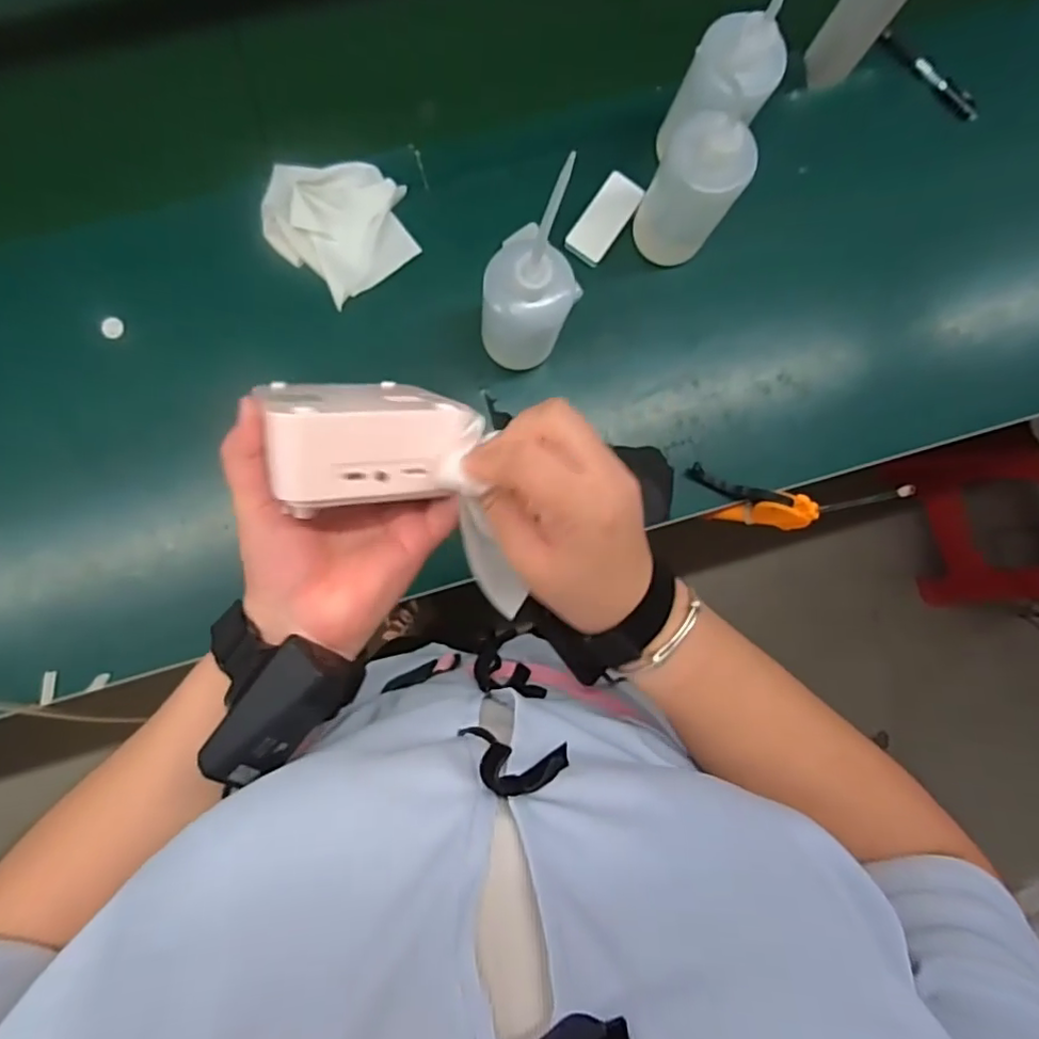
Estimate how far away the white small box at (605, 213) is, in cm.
66.3
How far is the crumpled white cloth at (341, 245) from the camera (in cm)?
63.9
